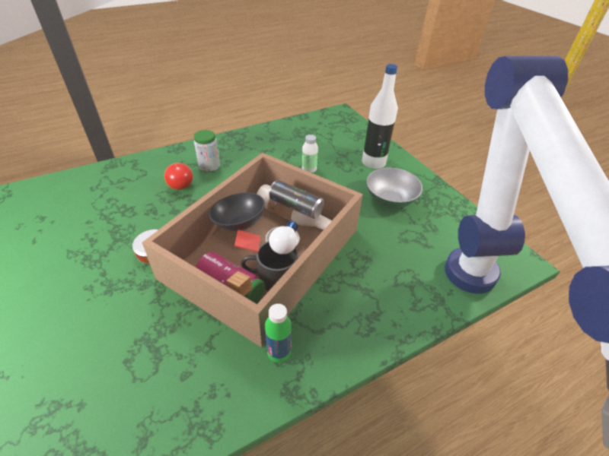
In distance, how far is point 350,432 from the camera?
3.981 ft

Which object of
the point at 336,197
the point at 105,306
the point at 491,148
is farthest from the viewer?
the point at 336,197

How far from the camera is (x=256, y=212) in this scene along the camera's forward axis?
3.013ft

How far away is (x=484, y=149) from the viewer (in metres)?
2.408

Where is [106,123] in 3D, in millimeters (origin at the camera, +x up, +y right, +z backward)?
(674, -1276, -2489)

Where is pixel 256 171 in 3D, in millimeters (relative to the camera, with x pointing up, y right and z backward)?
(150, -125, -1020)

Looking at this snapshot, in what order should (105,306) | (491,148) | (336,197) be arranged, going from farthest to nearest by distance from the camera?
1. (336,197)
2. (105,306)
3. (491,148)

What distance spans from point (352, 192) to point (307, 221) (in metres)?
0.134

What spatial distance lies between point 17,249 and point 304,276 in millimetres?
696

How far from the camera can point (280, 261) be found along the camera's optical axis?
905 mm

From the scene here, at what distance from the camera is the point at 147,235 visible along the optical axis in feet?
3.014

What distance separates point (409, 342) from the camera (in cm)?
77.8

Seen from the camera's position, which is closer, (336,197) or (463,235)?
(463,235)

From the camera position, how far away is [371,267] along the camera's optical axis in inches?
36.03

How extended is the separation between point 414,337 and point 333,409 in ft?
2.024

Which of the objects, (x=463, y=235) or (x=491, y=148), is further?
(x=463, y=235)

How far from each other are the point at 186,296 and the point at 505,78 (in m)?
0.738

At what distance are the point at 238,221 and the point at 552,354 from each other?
1.280 meters

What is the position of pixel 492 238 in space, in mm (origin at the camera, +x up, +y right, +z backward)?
(-21, 376, -772)

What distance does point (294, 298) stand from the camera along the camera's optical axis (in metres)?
0.809

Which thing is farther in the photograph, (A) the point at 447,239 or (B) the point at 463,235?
(A) the point at 447,239

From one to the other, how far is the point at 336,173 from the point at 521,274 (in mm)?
563

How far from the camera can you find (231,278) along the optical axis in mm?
745
